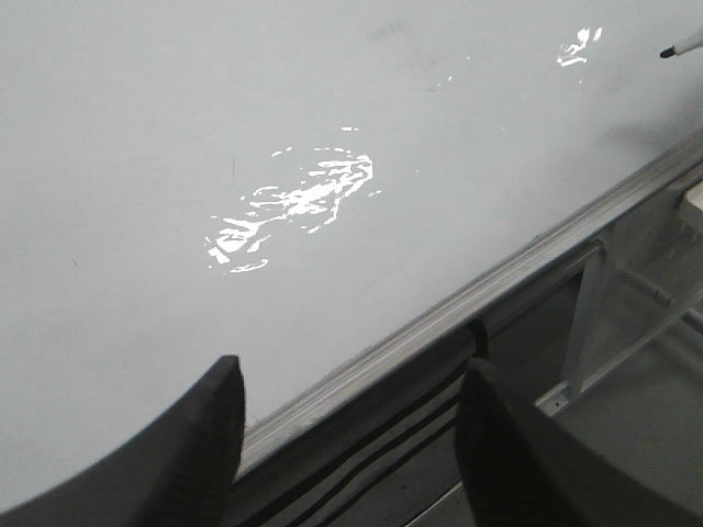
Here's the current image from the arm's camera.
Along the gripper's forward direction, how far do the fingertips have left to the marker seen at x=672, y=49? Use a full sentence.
Along the gripper's pointing direction, the marker seen at x=672, y=49 lies ahead of the fingertips by 22.5 cm.
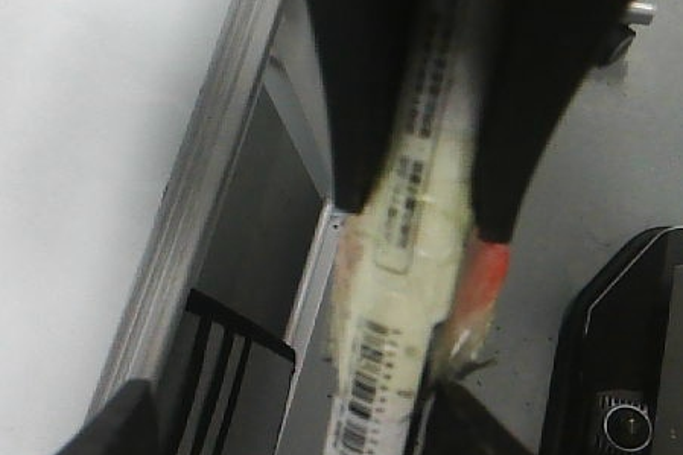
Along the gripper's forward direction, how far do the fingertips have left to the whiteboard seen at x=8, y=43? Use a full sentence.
Along the gripper's pointing direction, the whiteboard seen at x=8, y=43 lies ahead of the fingertips by 14.0 cm.
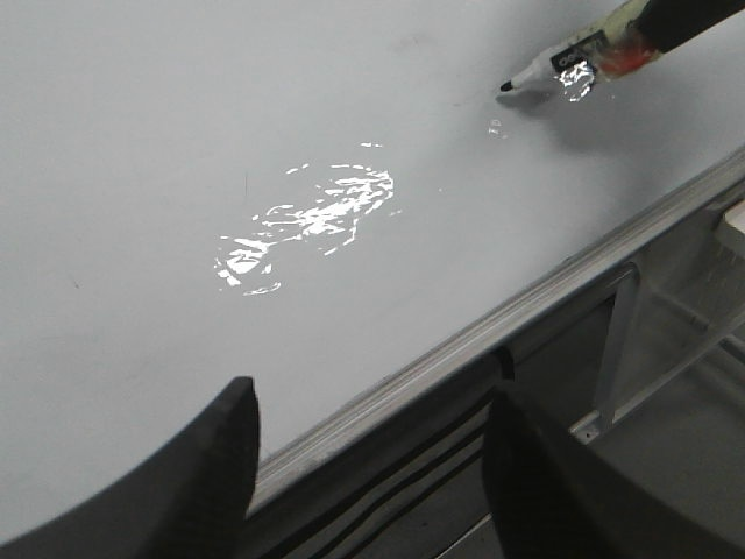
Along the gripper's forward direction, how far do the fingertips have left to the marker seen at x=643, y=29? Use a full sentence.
Along the gripper's pointing direction, the marker seen at x=643, y=29 lies ahead of the fingertips by 19.2 cm.
